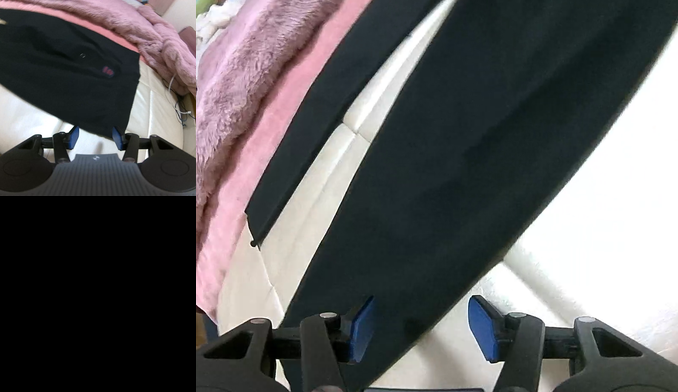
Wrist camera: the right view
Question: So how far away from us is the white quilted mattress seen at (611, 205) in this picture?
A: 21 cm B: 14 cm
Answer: B

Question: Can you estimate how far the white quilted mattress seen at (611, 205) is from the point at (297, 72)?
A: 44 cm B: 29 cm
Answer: A

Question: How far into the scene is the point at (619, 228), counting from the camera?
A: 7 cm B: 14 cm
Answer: B

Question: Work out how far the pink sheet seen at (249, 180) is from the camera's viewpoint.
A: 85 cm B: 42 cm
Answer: B

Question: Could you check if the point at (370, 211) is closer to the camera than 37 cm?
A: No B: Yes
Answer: B

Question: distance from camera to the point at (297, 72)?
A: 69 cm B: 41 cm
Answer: B

